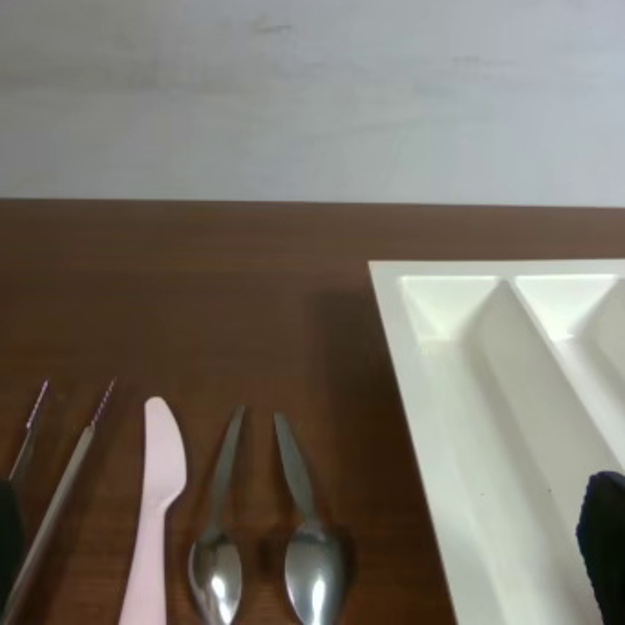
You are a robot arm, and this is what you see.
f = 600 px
TCP vertical move in camera frame for the spoon near (216,563): Down
the thin metal utensil near (77,452) distance (gripper tips): 27cm
TCP to the spoon near (216,563) along tool axis: 11cm
lateral correction for the spoon near (216,563): Left
